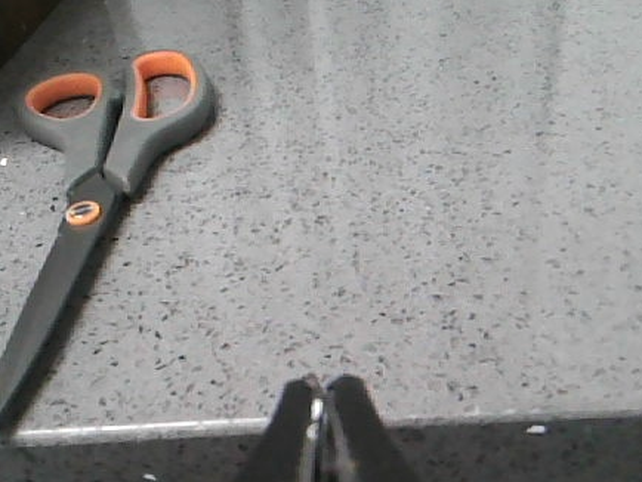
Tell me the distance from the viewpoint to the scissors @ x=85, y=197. The scissors @ x=85, y=197 sits about 24 centimetres away.
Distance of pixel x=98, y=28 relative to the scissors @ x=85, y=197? 17 centimetres or so.
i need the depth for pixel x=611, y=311 Pixel x=611, y=311 sits about 19 centimetres away.
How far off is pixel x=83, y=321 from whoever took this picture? Estimated at 20 centimetres.
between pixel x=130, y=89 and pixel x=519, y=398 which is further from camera Pixel x=130, y=89 lies farther out.
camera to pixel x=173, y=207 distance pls Around 24 centimetres.
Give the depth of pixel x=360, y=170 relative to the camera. Its depth is about 25 centimetres.
